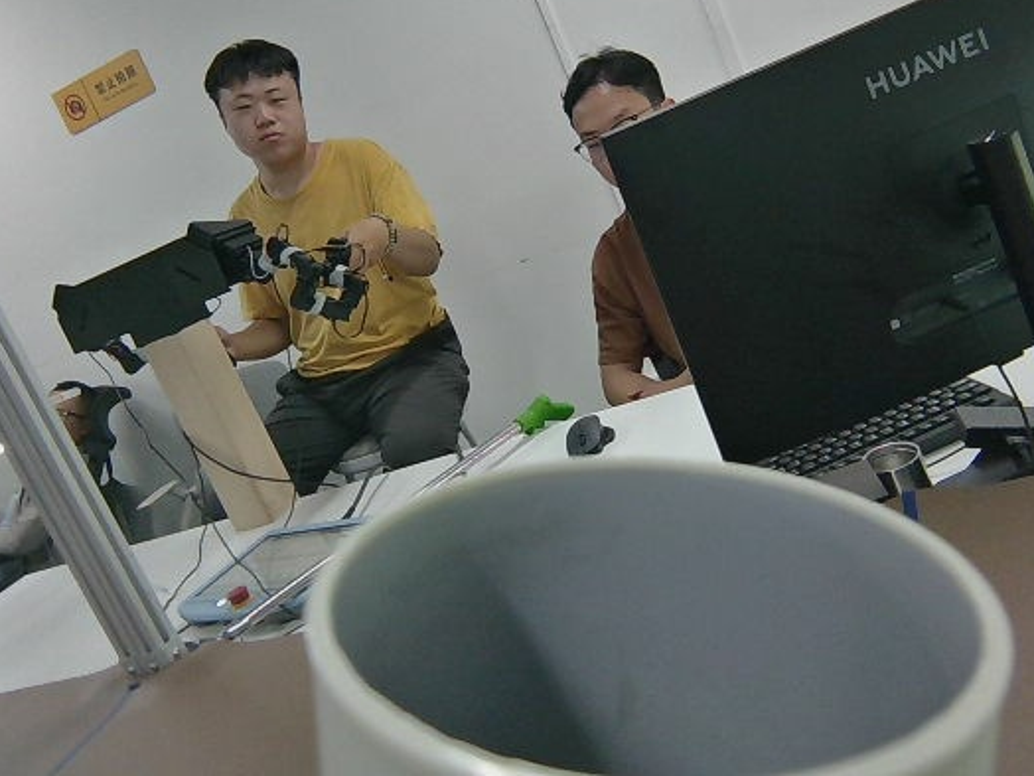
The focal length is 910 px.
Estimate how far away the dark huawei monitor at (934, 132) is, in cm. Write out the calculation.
Actual size: about 31.7 cm
Opposite edges: (885, 17), (1026, 347)
Size in pixels = sqrt((1026 - 885)^2 + (347 - 17)^2) = 359 px
Distance from the camera = focal length * actual size / size in pixels = 910 * 31.7 / 359 = 80.4 cm
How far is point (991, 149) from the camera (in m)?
0.686
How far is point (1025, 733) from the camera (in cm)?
46.4
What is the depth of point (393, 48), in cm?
273.9
